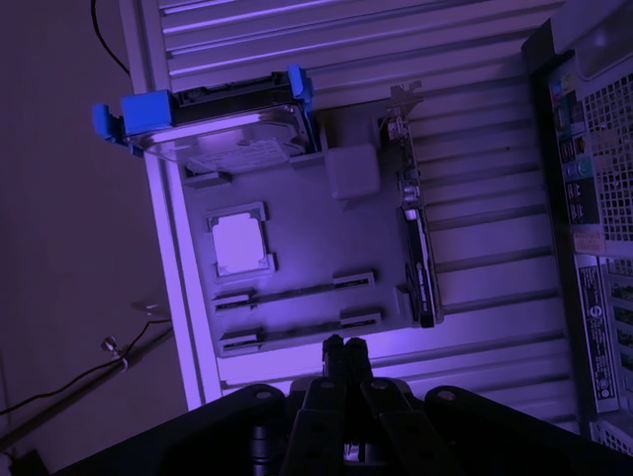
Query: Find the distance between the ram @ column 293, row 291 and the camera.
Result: The ram @ column 293, row 291 sits 35.5 centimetres from the camera.
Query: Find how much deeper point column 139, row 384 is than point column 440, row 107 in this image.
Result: In this image, point column 139, row 384 is behind point column 440, row 107 by roughly 89.4 centimetres.
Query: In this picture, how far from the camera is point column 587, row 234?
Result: The camera sees point column 587, row 234 at a depth of 31.7 centimetres.
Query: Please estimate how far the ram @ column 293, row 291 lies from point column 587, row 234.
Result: The segment joining the ram @ column 293, row 291 and point column 587, row 234 has a length of 25.2 centimetres.
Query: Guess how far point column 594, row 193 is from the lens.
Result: Relative to the camera, point column 594, row 193 sits at a depth of 30.0 centimetres.
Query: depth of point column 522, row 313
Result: Point column 522, row 313 is at a depth of 35.8 centimetres.
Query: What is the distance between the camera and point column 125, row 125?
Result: Point column 125, row 125 appears at a camera distance of 20.9 centimetres.
